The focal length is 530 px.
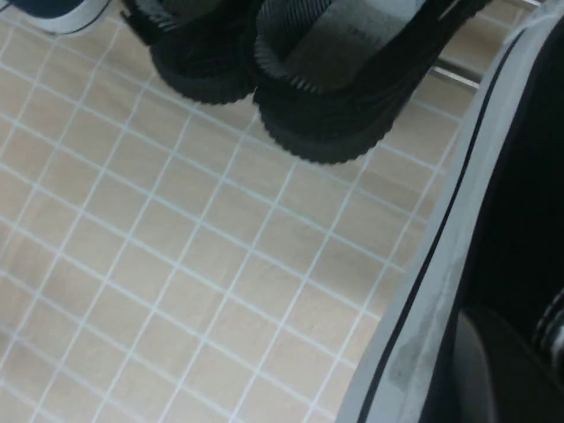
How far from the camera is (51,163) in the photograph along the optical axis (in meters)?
0.47

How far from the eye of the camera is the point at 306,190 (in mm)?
421

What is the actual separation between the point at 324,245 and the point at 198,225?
0.10 m

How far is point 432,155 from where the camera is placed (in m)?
0.40

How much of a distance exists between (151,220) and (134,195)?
0.03 meters

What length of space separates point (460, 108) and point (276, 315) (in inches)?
8.25

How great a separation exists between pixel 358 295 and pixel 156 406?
183 mm

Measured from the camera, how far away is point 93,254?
0.45 metres

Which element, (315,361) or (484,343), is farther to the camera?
(315,361)

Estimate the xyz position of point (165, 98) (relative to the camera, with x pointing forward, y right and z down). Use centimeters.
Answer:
(45.8, -10.0, -9.7)

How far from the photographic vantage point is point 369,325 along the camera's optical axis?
0.40 meters

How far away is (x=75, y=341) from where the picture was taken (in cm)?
44.4

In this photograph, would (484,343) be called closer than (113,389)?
Yes

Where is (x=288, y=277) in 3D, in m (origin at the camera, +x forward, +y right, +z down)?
(0.413, 0.005, 0.051)

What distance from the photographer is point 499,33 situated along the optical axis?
0.40 meters

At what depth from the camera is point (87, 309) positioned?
17.55 inches

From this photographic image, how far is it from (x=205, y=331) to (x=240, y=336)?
29 mm

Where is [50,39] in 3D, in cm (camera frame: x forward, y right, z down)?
(49.0, -21.2, -15.8)

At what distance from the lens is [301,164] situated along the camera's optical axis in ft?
1.39

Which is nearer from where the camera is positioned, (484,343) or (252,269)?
(484,343)

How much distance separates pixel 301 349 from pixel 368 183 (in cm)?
13.6
